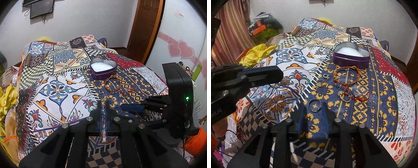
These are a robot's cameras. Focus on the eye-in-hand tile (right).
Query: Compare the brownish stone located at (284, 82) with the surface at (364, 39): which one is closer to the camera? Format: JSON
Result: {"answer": "brownish stone located at (284, 82)"}
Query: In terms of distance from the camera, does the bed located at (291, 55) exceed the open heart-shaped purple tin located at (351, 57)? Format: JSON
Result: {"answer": true}
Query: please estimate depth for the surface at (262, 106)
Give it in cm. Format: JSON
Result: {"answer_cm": 12.3}
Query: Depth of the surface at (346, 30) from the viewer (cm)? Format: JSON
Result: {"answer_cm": 56.3}
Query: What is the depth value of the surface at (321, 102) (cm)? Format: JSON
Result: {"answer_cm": 13.0}
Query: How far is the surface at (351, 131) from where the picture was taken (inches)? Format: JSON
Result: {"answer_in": 2.4}
